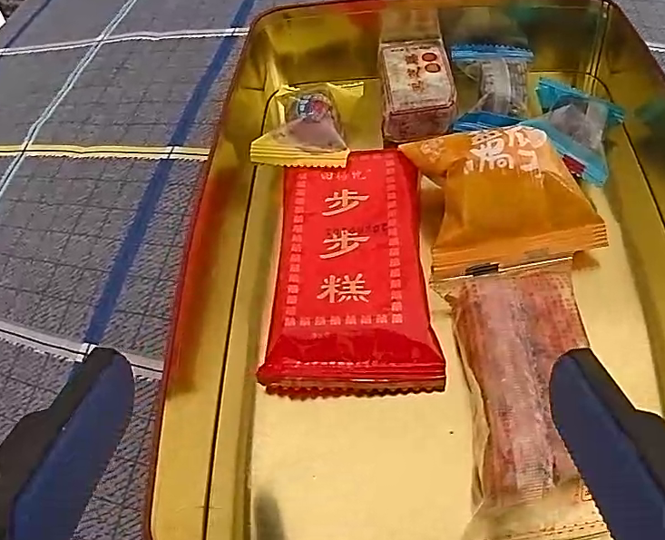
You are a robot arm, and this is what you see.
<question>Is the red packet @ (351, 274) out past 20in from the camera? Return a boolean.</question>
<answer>false</answer>
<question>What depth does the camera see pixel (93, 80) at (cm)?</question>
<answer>31.9cm</answer>
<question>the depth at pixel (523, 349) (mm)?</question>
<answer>167mm</answer>
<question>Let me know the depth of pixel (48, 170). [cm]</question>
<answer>27.7cm</answer>
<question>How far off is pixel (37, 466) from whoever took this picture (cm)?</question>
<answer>7.4cm</answer>
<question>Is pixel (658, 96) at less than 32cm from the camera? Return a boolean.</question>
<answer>true</answer>
